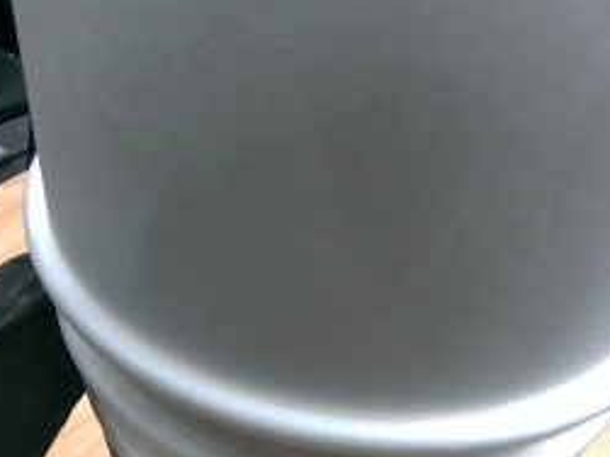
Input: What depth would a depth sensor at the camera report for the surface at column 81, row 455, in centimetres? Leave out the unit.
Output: 29.2
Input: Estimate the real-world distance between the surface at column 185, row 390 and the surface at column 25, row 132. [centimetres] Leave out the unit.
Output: 193.2
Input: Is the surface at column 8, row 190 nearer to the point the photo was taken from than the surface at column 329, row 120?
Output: Nope.
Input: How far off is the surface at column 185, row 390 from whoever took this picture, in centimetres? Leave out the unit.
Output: 5.3
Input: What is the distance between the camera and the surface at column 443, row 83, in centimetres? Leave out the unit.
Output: 3.6
